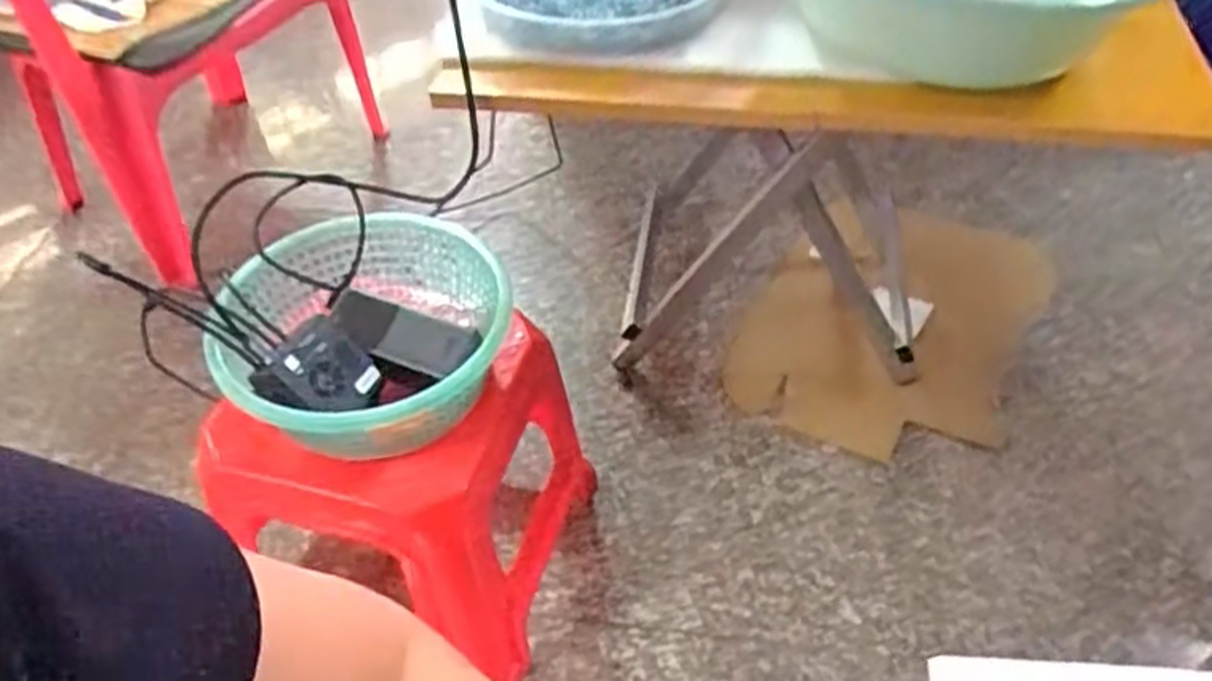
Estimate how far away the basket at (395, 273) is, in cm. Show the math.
Endpoints: (202, 335), (507, 335)
Physical span ≈ 26.4 cm
Span in pixels = 507 − 202 = 305 px
Focal length ≈ 940 px
Distance = focal length × physical span / span in pixels = 940 × 26.4 / 305 = 81.4 cm
